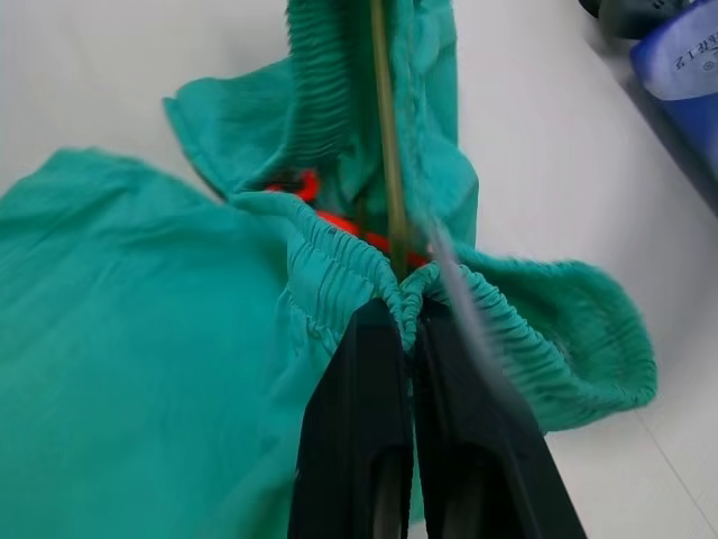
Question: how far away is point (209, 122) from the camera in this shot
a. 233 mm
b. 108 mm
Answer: a

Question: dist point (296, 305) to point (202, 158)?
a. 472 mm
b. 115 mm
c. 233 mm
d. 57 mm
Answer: b

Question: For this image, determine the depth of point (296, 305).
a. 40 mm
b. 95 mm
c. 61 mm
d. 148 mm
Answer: d

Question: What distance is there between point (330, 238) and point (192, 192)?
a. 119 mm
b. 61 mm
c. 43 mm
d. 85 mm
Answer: a

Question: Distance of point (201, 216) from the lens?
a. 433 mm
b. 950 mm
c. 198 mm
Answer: c

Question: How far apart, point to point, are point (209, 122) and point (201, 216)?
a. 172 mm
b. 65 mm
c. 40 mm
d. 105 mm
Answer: b

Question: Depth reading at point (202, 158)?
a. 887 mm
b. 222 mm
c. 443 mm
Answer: b

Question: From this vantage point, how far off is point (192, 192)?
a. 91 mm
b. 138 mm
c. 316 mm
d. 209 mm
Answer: d

